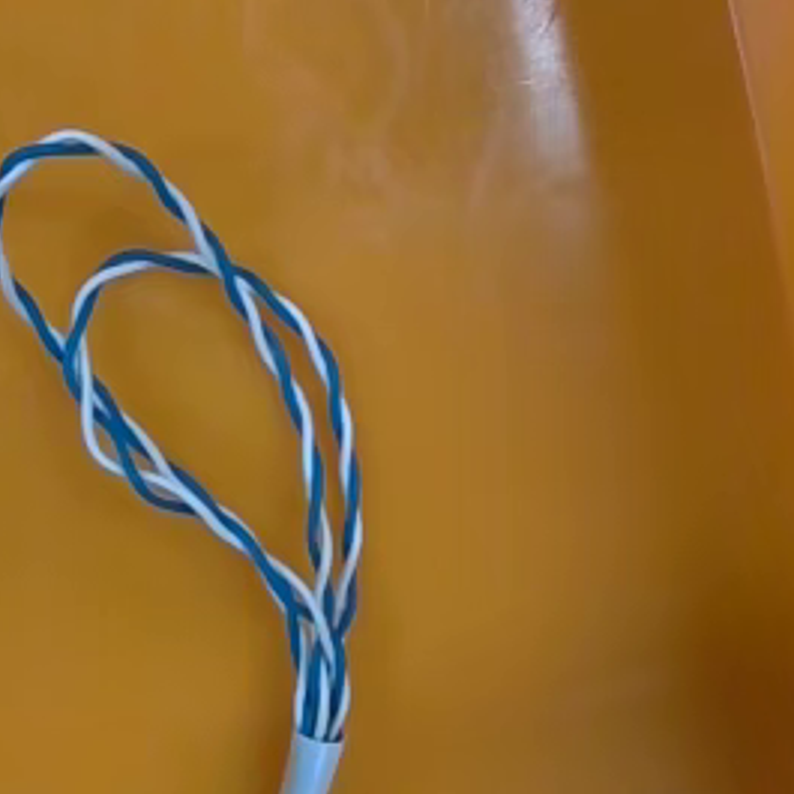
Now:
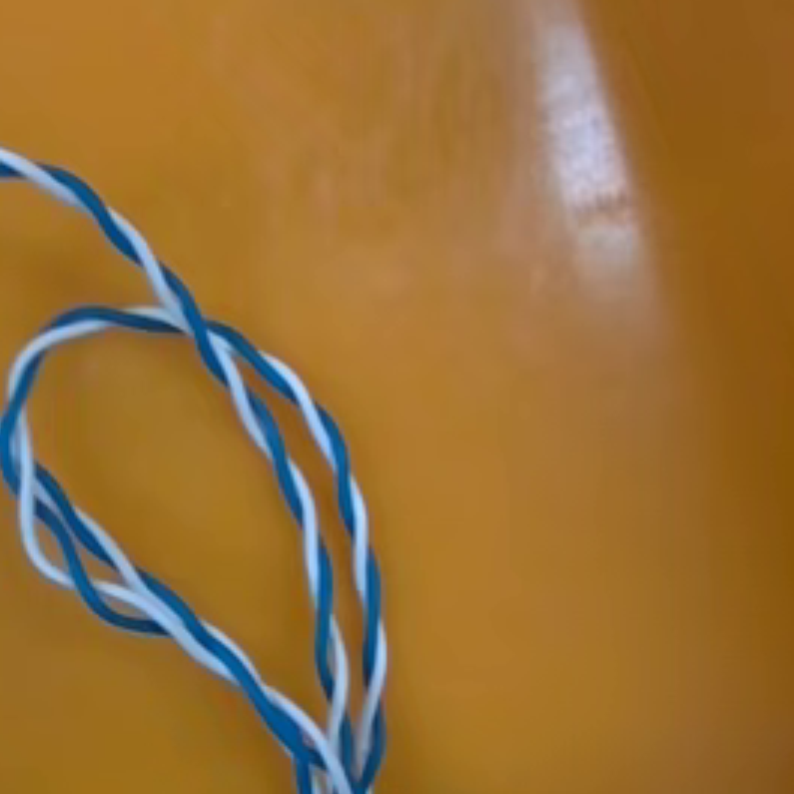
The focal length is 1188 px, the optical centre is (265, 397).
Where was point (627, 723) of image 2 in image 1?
[547, 595]
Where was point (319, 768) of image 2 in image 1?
[306, 619]
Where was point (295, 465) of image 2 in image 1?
[297, 385]
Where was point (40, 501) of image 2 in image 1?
[96, 407]
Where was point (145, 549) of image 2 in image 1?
[175, 445]
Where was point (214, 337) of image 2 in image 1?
[238, 279]
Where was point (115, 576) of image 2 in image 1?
[152, 467]
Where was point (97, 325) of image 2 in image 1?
[144, 265]
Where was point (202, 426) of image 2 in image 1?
[224, 349]
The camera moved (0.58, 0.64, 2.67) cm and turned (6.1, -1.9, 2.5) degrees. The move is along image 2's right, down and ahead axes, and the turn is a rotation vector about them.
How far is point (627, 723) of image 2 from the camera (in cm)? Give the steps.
In image 1: (547, 595)
Lens distortion: small
Without the rotation = (547, 595) rotated by (-6.1, 1.9, -2.5) degrees = (608, 716)
Parallax in x = 608 − 627 = -19 px
Pixels from centre = 608 − 265 = 343 px
Depth = (focal length × move right − pixels from centre × move ahead) ÷ parallax = (1188 × 0.58 − 343 × 2.67) ÷ (-19) = (689.04 − 915.81) ÷ (-19) = -226.77 ÷ (-19) = 11.9 cm
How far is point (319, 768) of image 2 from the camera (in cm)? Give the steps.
In image 1: (306, 619)
Lens distortion: small
Without the rotation = (306, 619) rotated by (-6.1, 1.9, -2.5) degrees = (360, 751)
Parallax in x = 360 − 319 = 41 px
Pixels from centre = 360 − 265 = 95 px
Depth = (focal length × move right − pixels from centre × move ahead) ÷ parallax = (1188 × 0.58 − 95 × 2.67) ÷ 41 = (689.04 − 253.65) ÷ 41 = 435.39 ÷ 41 = 10.6 cm
